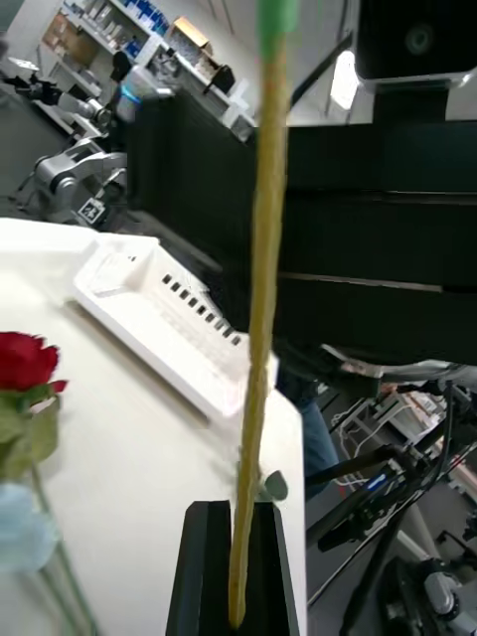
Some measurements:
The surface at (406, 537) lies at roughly 96.1 inches from the camera.
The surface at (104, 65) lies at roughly 230.0 inches from the camera.
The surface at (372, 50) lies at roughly 5.1 inches from the camera.
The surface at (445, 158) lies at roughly 3.7 inches from the camera.
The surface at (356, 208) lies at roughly 4.0 inches from the camera.
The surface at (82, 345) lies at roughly 22.1 inches from the camera.
